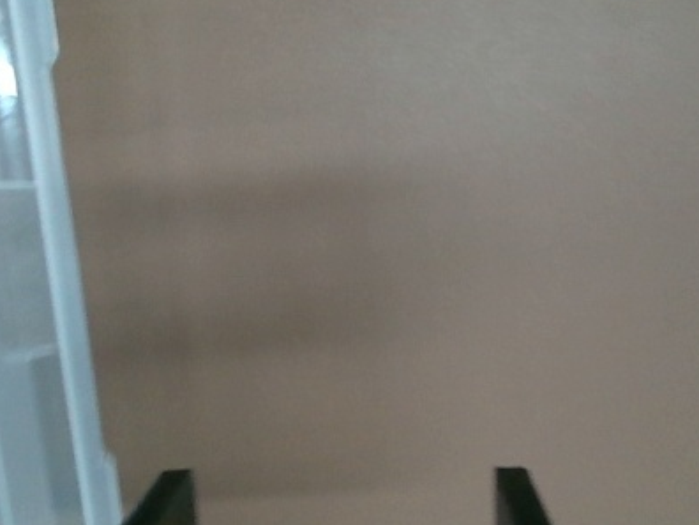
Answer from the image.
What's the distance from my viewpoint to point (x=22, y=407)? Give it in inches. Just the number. 14.3
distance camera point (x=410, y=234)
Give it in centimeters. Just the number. 50.5
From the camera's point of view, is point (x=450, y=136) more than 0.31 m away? Yep.
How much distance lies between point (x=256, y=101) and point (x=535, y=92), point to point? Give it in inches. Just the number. 7.9
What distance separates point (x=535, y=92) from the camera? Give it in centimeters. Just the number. 48.0
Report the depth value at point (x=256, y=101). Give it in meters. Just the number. 0.491
